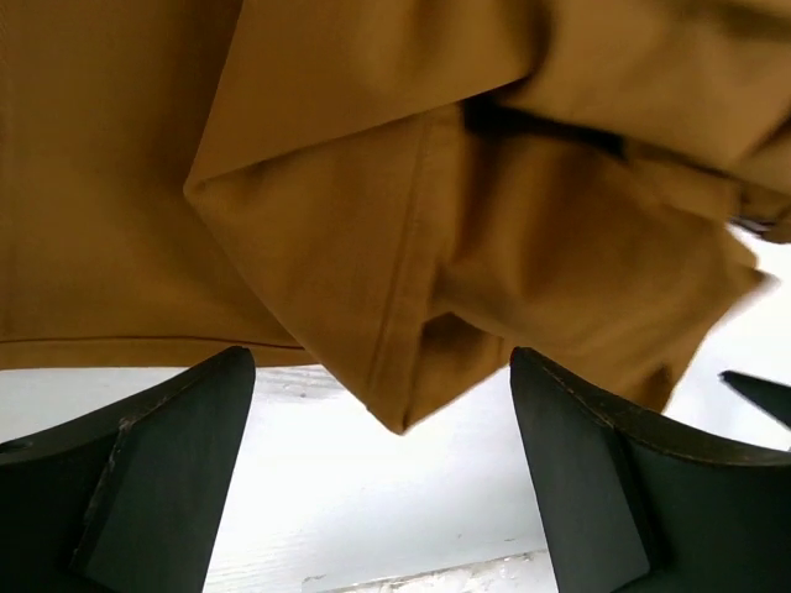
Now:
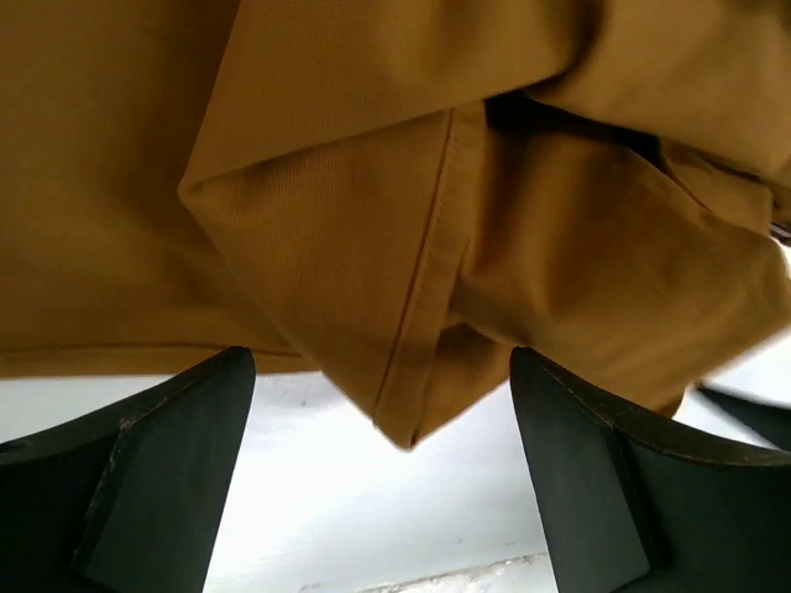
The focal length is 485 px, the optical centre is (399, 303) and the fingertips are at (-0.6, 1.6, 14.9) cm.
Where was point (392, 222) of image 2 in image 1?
[376, 216]
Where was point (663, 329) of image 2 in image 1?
[626, 311]
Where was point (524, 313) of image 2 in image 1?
[499, 296]
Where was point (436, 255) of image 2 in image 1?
[417, 246]
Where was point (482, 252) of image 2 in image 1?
[461, 243]
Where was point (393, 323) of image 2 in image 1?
[379, 311]
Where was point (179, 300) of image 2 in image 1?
[188, 294]
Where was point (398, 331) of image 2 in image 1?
[384, 318]
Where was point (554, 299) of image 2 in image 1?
[527, 282]
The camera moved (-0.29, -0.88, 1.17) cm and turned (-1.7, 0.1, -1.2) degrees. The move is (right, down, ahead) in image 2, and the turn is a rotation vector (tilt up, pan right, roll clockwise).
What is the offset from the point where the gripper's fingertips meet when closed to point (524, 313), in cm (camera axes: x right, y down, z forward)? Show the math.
Same point in image 1: (499, 296)
Lens distortion: small
With the camera's turn undone = (499, 296) rotated by (1.7, -0.1, 1.2) degrees = (498, 284)
Disparity in y = 284 − 313 = -29 px
Pixels from centre = 284 − 303 = -19 px
Depth = (focal length × move down − pixels from centre × move ahead) ÷ disparity = (485 × (-0.88) − (-19) × 1.17) ÷ (-29) = (-426.8 − (-22.23)) ÷ (-29) = -404.57 ÷ (-29) = 14.0 cm
Right of the camera = (x − centre x) × depth ÷ focal length = (524 − 399) × 14.0 ÷ 485 = 3.6 cm
Down from the camera = (y − centre y) × depth ÷ focal length = (313 − 303) × 14.0 ÷ 485 = 0.3 cm
Offset = (right, down, depth) − fingertips = (3.6, 0.3, 14.0) − (-0.6, 1.6, 14.9) = (4.2, -1.3, -0.9) cm
Between the fingers? maybe
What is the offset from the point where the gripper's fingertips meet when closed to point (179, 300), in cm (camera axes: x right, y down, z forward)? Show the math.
Same point in image 1: (188, 294)
Lens distortion: small
With the camera's turn undone = (188, 294) rotated by (1.7, -0.1, 1.2) degrees = (187, 275)
Disparity in y = 275 − 300 = -25 px
Pixels from centre = 275 − 303 = -28 px
Depth = (focal length × move down − pixels from centre × move ahead) ÷ disparity = (485 × (-0.88) − (-28) × 1.17) ÷ (-25) = (-426.8 − (-32.76)) ÷ (-25) = -394.04 ÷ (-25) = 15.8 cm
Right of the camera = (x − centre x) × depth ÷ focal length = (179 − 399) × 15.8 ÷ 485 = -7.2 cm
Down from the camera = (y − centre y) × depth ÷ focal length = (300 − 303) × 15.8 ÷ 485 = -0.1 cm
Offset = (right, down, depth) − fingertips = (-7.2, -0.1, 15.8) − (-0.6, 1.6, 14.9) = (-6.6, -1.7, 0.9) cm
Between the fingers? no
